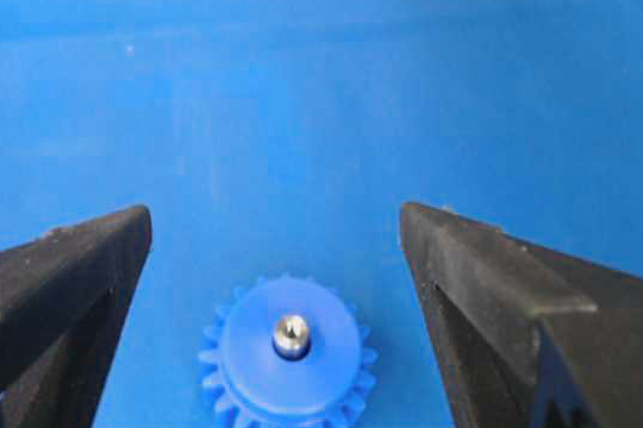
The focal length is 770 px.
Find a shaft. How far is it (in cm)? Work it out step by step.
Position in the image: (289, 335)
Endpoints: (291, 314), (291, 360)
Size in the image = 360 − 314 = 46 px
True size ≈ 1.5 cm
Distance from the camera = focal length × true size ÷ size in the image = 770 × 1.5 ÷ 46 = 25.1 cm
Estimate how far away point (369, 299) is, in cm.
31.9
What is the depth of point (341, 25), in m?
0.396
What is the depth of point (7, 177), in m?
0.338
